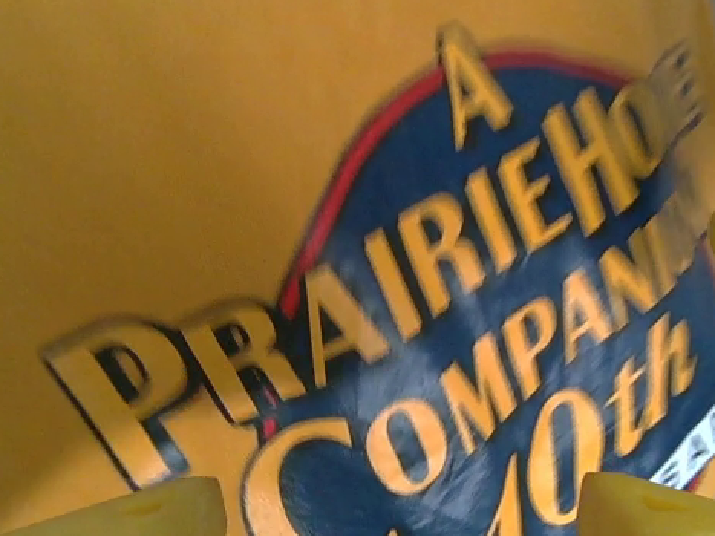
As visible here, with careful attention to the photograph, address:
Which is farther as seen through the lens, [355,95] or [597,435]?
[597,435]

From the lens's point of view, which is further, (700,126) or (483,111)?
(700,126)

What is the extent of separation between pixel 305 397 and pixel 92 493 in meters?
0.041

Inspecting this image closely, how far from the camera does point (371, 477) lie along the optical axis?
12.8 cm

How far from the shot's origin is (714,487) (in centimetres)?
19.4

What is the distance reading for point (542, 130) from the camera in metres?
0.143

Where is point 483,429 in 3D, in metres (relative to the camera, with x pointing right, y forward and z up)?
(0.030, 0.139, -0.038)

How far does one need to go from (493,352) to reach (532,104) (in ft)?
0.195

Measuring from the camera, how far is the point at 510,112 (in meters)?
0.138

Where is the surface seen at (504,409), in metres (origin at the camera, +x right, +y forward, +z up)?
(0.035, 0.141, -0.034)

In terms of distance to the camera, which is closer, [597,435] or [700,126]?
[597,435]

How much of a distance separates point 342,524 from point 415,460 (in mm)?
21

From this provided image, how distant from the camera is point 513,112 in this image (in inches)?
5.44

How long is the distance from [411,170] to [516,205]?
30mm

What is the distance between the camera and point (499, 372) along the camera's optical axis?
0.458 feet

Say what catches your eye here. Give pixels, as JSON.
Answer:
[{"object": "shirt", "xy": [124, 115]}]

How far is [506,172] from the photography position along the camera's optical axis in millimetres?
138

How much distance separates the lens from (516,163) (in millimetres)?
139
